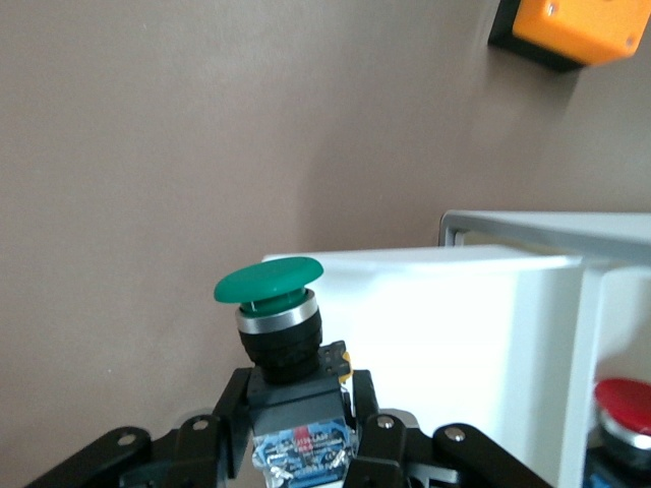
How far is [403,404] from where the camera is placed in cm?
31.3

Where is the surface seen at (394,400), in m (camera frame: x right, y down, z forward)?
(0.053, 0.123, 0.312)

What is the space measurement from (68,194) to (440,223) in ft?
0.94

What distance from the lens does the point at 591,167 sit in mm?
352

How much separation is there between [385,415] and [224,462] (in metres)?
0.05

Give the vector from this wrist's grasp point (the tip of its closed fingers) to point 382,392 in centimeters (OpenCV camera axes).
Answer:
(5.4, 5.6, 14.6)

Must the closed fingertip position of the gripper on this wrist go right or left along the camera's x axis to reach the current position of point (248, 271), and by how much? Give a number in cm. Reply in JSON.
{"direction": "left", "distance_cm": 1.8}

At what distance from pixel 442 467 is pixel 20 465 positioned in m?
0.36

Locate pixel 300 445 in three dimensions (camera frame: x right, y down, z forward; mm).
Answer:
(-9, 69, 135)

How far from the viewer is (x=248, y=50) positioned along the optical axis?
11.04 inches

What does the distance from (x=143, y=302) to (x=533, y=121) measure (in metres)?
0.35

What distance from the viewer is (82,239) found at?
0.933 feet

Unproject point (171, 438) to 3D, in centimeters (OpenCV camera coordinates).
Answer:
(-4.7, 5.9, 11.8)

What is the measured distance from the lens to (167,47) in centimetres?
27.0

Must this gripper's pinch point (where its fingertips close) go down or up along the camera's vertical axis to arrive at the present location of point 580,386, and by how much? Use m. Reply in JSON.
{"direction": "down", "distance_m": 0.041}

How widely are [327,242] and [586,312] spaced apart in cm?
19.0

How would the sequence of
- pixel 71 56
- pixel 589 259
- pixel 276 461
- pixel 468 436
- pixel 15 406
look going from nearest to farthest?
pixel 468 436, pixel 276 461, pixel 589 259, pixel 71 56, pixel 15 406

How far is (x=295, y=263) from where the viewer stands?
14.4cm

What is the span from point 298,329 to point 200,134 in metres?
0.20

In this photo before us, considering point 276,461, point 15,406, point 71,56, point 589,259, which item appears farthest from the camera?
point 15,406

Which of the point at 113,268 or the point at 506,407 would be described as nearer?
the point at 113,268

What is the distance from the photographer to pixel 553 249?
0.692 ft

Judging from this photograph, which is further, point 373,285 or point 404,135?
point 404,135

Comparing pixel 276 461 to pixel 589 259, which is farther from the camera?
pixel 589 259

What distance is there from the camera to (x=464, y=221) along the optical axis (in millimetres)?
303

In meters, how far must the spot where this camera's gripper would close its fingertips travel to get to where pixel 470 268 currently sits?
0.10

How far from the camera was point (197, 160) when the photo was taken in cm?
28.9
